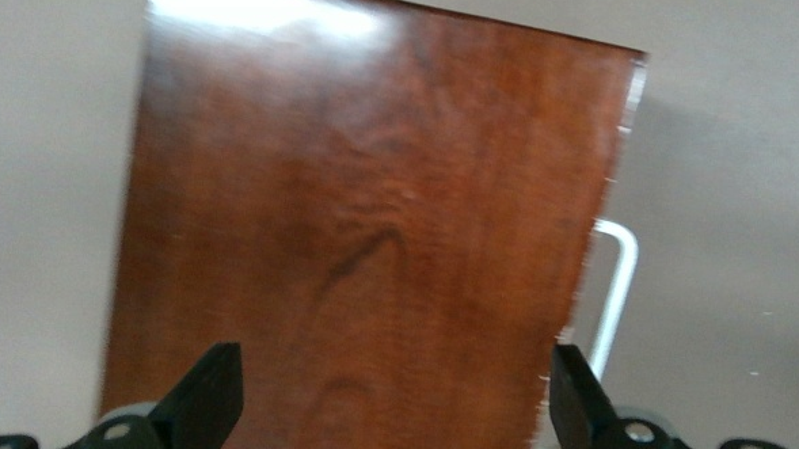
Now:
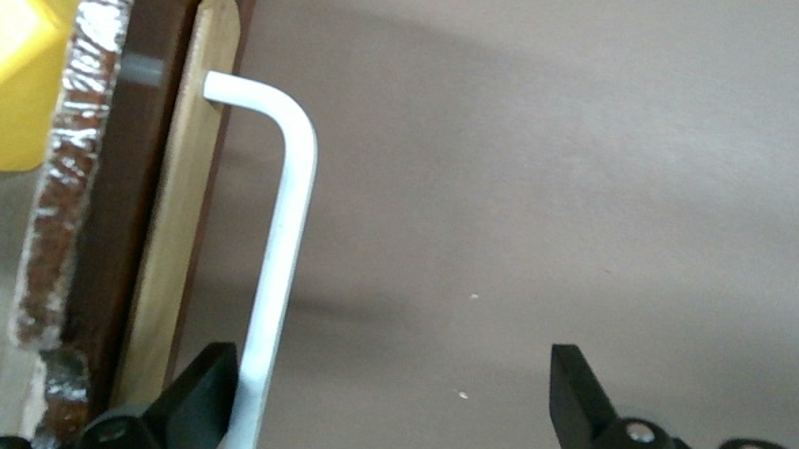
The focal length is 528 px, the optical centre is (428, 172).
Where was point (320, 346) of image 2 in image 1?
[662, 335]
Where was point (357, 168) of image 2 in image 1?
[693, 230]
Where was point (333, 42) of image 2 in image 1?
[682, 150]
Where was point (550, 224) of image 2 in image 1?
out of view
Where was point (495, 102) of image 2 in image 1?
[792, 190]
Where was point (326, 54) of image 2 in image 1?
[677, 158]
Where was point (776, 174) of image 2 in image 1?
out of view
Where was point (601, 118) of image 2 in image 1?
out of view
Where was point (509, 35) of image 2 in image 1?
out of view
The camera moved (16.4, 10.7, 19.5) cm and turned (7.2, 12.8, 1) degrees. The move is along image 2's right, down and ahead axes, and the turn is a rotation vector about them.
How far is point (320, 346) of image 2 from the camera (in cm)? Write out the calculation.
Same point in image 1: (662, 335)
Lens distortion: small
With the camera's turn undone = (662, 335) rotated by (-7.2, -12.8, -1) degrees = (542, 393)
Parallax in x = 542 - 320 = 222 px
Pixels from centre = 542 - 428 = 114 px
Depth = (focal length * move right - pixels from centre * move ahead) / parallax = (528 * 16.4 - 114 * 19.5) / 222 = (8659.2 - 2223) / 222 = 6436.2 / 222 = 29.0 cm
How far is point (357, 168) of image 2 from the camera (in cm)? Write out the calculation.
Same point in image 1: (693, 230)
Lens distortion: small
With the camera's turn undone = (693, 230) rotated by (-7.2, -12.8, -1) degrees = (563, 288)
Parallax in x = 563 - 357 = 206 px
Pixels from centre = 563 - 428 = 135 px
Depth = (focal length * move right - pixels from centre * move ahead) / parallax = (528 * 16.4 - 135 * 19.5) / 206 = (8659.2 - 2632.5) / 206 = 6026.7 / 206 = 29.3 cm
